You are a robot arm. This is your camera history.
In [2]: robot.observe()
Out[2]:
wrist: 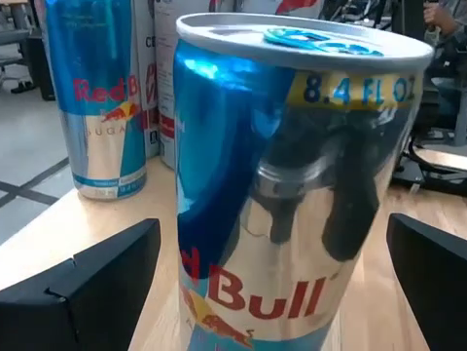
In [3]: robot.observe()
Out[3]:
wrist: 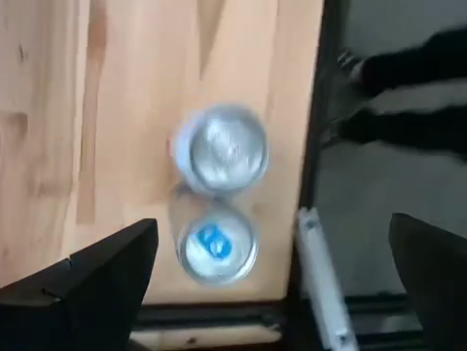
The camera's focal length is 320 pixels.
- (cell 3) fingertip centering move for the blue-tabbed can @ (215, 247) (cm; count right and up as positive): [-2.5, -5.3]
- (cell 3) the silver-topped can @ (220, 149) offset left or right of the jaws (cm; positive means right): -2.2
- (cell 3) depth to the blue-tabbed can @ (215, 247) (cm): 19.9
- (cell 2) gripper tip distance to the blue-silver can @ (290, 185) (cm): 5.3
